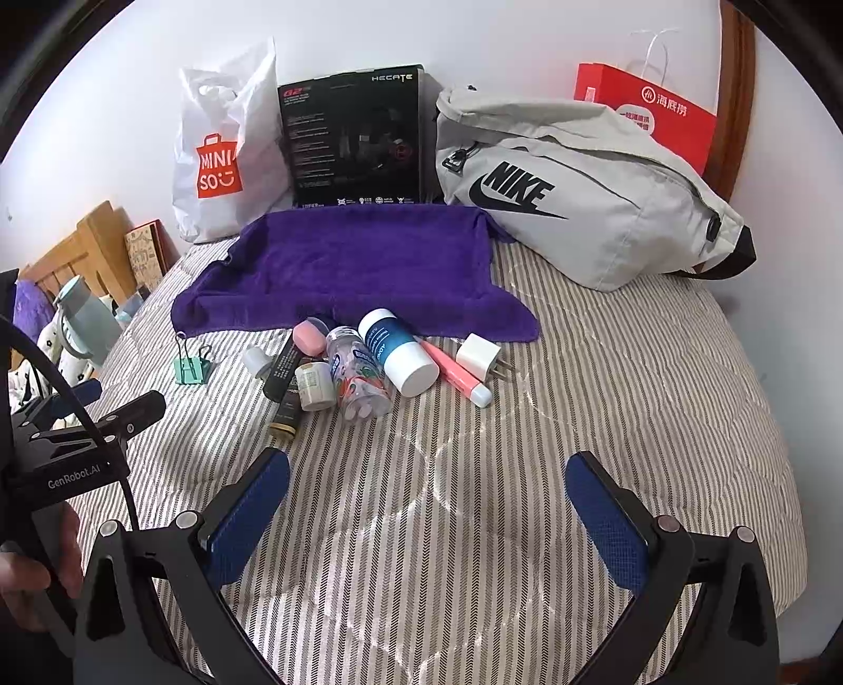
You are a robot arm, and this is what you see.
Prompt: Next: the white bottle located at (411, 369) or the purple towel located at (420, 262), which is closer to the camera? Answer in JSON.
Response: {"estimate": "white bottle"}

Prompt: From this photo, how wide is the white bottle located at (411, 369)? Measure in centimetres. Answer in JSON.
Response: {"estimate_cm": 3.3}

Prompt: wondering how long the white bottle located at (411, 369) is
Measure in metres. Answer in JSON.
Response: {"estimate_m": 0.080}

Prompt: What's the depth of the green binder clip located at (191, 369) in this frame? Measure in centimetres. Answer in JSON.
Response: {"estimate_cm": 26.2}

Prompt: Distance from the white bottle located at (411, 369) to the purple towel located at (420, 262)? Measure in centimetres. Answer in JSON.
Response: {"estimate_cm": 18.0}

